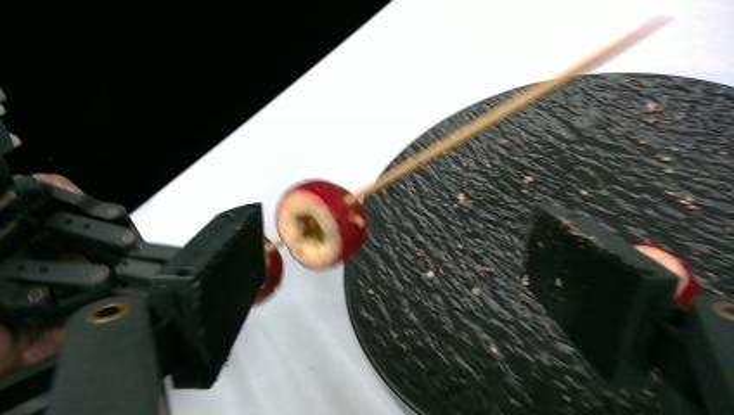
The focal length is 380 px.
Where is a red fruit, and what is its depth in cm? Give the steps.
Location: (322, 222)
Opposite edges: (302, 184), (340, 259)
Apparent size = sqrt((340 - 302)^2 + (259 - 184)^2) = 84 px
Actual size: about 2.7 cm
Depth = focal length * actual size / apparent size = 380 * 2.7 / 84 = 12.2 cm
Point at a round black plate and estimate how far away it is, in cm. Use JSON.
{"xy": [615, 151], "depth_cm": 19.0}
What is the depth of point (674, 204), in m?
0.160
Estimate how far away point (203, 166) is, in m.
0.466
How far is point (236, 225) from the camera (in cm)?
8.5
